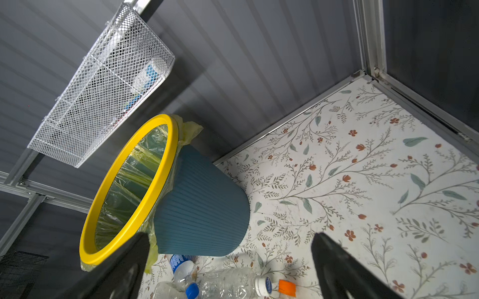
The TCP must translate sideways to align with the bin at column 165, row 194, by 9.4 cm left.
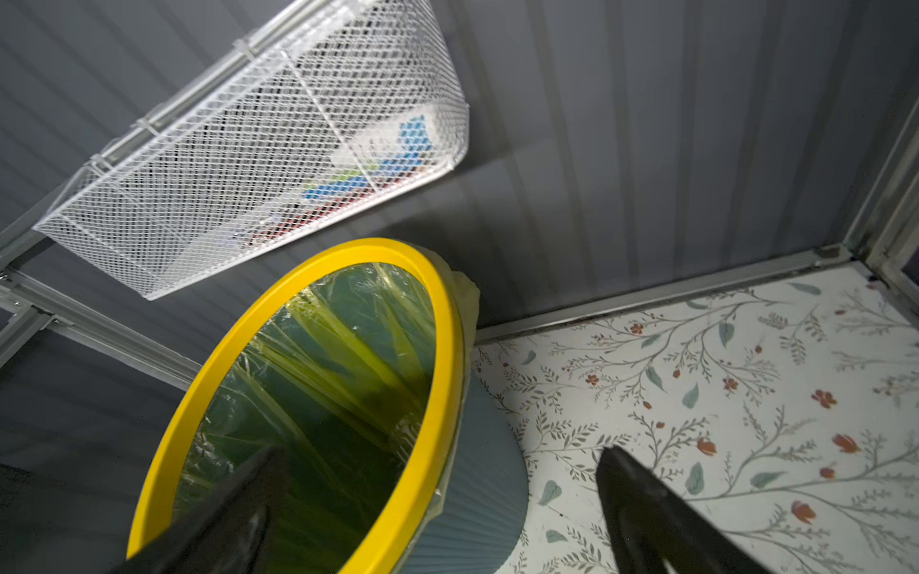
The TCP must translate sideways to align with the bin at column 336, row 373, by 12.3 cm left.
